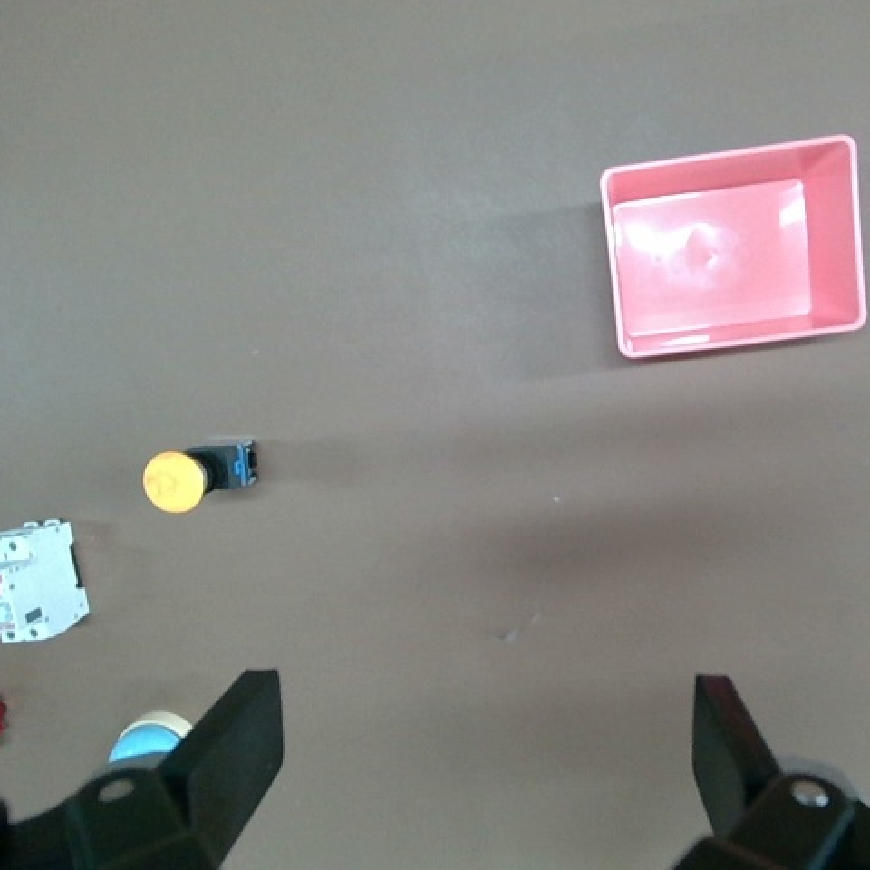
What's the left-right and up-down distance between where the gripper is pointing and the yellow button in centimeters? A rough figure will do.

Left 21 centimetres / up 0 centimetres.

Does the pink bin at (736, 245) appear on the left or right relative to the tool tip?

Right.

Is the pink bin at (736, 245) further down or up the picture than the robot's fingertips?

Up.

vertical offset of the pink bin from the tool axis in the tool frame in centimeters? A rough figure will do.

Up 15 centimetres.

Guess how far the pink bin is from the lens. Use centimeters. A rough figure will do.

47 centimetres.

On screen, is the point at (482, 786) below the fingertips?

Yes.

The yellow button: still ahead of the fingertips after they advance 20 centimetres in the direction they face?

Yes.

